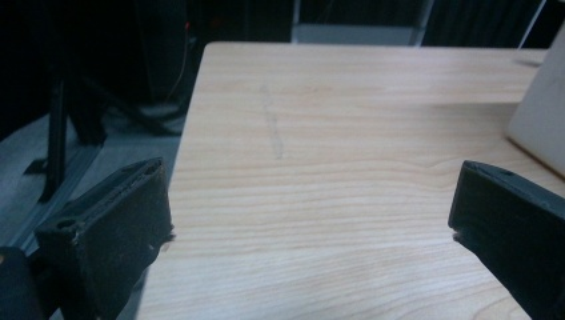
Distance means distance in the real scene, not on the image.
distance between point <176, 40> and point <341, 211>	117.2 cm
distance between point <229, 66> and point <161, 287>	28.4 cm
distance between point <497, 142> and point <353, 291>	21.4 cm
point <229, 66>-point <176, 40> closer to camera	point <229, 66>
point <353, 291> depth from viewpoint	14.4 cm
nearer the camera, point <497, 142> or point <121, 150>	point <497, 142>
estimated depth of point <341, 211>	18.4 cm
